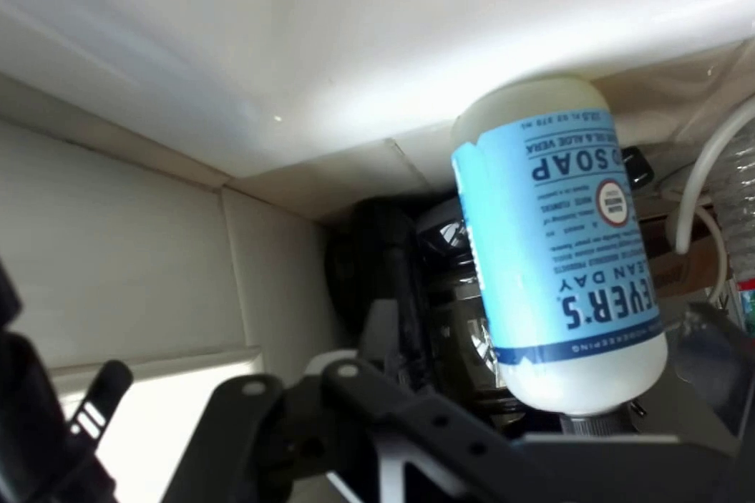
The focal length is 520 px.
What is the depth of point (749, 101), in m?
0.270
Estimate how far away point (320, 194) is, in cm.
29.2
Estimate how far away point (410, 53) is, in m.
0.169
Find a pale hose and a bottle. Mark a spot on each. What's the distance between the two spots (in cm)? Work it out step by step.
Pale hose: at (732, 129), depth ≈ 28.3 cm
Bottle: at (556, 236), depth ≈ 18.5 cm
Offset across the image ≈ 13.3 cm
Depth offset = 28.3 - 18.5 = 9.8 cm
Total distance = sqrt(offset across the image^2 + depth offset^2) = sqrt(13.3^2 + 9.8^2) = 16.5 cm
